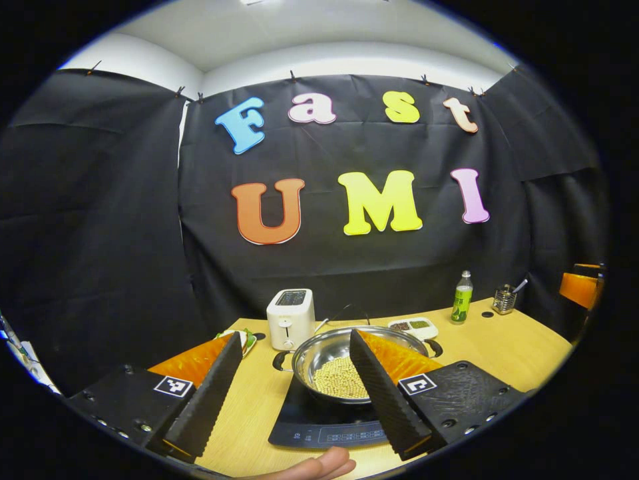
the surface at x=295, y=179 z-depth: 34.2 inches
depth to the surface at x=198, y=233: 34.5 inches
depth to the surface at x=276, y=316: 21.9 inches
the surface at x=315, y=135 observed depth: 33.2 inches
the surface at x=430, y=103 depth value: 30.9 inches
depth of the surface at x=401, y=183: 33.1 inches
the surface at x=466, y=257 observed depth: 32.3 inches
